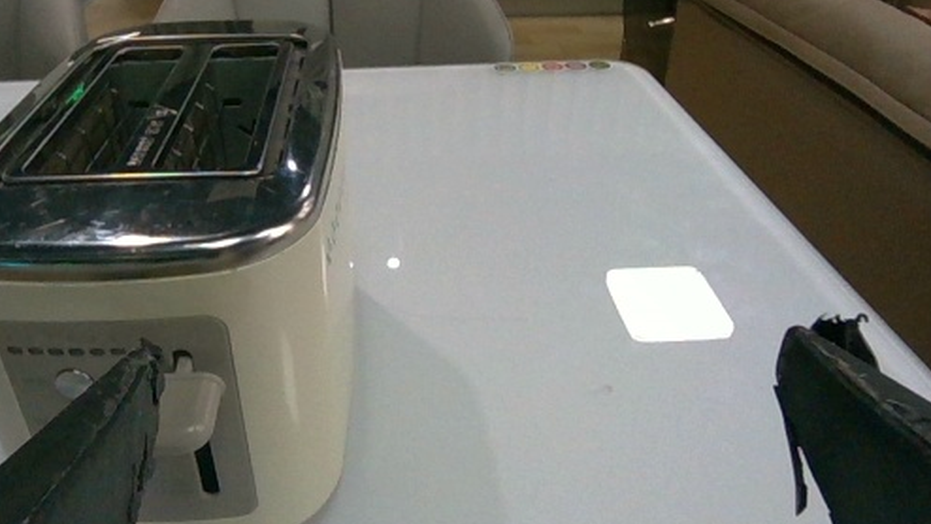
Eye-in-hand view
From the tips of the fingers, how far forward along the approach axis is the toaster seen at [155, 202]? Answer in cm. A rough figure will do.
15 cm
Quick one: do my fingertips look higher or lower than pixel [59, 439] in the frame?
higher
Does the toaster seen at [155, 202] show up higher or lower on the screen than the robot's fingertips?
higher
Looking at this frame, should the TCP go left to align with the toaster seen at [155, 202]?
yep
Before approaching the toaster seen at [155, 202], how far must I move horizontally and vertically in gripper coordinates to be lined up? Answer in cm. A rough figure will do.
left 9 cm and down 7 cm
